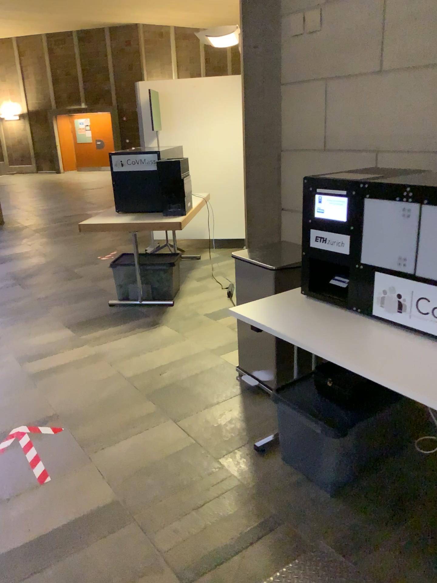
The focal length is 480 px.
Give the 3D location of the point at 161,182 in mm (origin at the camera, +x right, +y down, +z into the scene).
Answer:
(-471, -866, 4074)

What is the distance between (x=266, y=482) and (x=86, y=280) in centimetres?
328

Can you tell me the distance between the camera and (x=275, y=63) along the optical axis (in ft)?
10.0

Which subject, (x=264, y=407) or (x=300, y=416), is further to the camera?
(x=264, y=407)

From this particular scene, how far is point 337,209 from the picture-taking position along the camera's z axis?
1.88m

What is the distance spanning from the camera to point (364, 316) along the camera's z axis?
1879 millimetres

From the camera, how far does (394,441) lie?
2186 millimetres

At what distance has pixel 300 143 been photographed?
3.07 metres

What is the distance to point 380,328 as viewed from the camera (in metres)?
1.77

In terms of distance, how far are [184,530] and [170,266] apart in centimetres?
291

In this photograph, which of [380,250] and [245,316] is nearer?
[380,250]

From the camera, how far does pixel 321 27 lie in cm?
275

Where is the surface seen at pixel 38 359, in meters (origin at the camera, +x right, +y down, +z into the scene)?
(-1.19, 0.50, 3.22)

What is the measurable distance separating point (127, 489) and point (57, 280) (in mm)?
3206

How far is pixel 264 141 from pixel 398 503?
2.28 metres

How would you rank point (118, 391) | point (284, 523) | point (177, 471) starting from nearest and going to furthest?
point (284, 523) → point (177, 471) → point (118, 391)

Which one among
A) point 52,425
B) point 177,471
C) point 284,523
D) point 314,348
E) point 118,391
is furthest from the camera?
point 118,391

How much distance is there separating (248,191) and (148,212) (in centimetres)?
103

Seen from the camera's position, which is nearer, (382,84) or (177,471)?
(177,471)

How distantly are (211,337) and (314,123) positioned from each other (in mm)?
1592

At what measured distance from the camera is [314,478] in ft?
6.59

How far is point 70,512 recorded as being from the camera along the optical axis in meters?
1.93

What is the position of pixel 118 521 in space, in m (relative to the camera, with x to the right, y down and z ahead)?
(-0.38, 0.92, 1.88)
